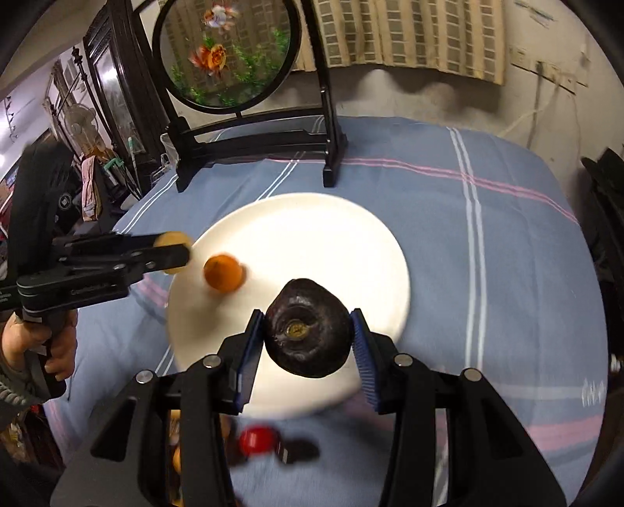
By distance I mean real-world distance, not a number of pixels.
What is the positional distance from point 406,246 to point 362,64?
0.867 m

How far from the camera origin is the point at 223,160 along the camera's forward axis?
1.627ft

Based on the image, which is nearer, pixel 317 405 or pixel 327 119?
pixel 317 405

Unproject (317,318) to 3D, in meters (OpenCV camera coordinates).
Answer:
(0.004, 0.029, 0.105)

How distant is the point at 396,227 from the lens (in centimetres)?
27.4

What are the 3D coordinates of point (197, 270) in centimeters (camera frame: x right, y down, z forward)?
(-14.0, 1.9, 27.6)

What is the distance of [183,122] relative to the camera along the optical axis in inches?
16.77

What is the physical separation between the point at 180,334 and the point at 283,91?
108.2cm

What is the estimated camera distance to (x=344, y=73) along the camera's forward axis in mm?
759

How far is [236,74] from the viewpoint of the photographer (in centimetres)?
30.9

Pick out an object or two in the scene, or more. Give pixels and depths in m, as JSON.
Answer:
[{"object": "blue striped tablecloth", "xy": [487, 273], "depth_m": 0.204}, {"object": "yellow fruit", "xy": [174, 239], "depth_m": 0.175}, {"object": "dark purple wrinkled fruit", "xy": [307, 337], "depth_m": 0.102}, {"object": "orange tangerine", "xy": [223, 272], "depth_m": 0.245}, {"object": "black wooden stand", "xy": [254, 140], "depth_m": 0.419}]

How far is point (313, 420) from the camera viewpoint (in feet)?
0.549

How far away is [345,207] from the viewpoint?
0.275 metres

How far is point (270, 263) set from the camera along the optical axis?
0.277 m

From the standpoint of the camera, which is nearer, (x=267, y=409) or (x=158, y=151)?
(x=267, y=409)

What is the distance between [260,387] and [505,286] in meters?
0.263

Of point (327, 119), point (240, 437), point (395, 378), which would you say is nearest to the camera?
point (395, 378)

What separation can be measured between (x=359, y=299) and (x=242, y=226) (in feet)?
0.589
